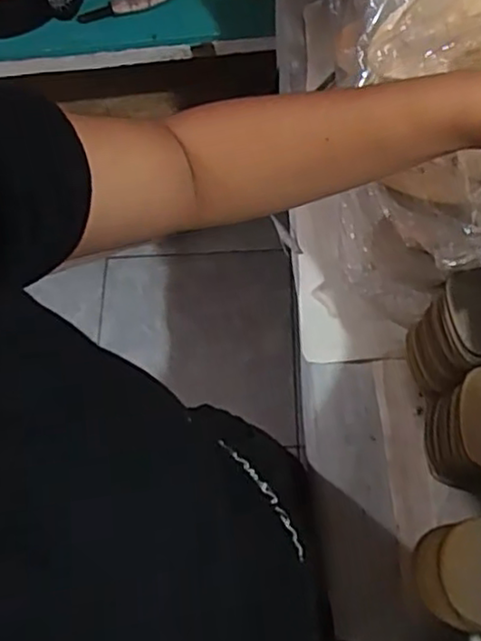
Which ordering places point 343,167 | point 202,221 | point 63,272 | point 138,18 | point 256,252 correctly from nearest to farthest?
point 343,167 < point 202,221 < point 63,272 < point 138,18 < point 256,252

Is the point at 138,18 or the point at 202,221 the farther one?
the point at 138,18

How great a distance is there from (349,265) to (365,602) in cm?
24.2

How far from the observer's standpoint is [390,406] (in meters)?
0.568

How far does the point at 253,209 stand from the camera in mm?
393

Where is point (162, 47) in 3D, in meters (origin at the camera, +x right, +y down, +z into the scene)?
(-0.114, -0.397, 0.909)

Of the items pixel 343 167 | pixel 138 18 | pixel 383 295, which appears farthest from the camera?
pixel 138 18

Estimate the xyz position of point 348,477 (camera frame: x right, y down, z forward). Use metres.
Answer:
(0.089, 0.123, 0.566)

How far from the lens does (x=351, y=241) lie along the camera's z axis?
54.1 cm

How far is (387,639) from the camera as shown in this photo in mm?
513

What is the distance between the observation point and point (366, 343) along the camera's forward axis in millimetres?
565

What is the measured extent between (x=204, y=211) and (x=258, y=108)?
71 mm

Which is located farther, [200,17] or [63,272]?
[200,17]

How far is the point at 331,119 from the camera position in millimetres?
334

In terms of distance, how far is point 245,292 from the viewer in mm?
1491

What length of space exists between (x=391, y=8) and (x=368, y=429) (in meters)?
0.336

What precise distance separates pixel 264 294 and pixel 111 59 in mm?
687

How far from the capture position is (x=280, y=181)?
1.209 feet

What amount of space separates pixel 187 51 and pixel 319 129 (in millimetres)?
653

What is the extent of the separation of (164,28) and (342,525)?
27.55 inches

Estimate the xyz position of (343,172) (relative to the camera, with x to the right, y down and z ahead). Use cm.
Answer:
(5.7, -8.2, 35.2)

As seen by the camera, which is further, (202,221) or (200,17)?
(200,17)

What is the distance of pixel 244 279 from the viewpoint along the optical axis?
1483mm
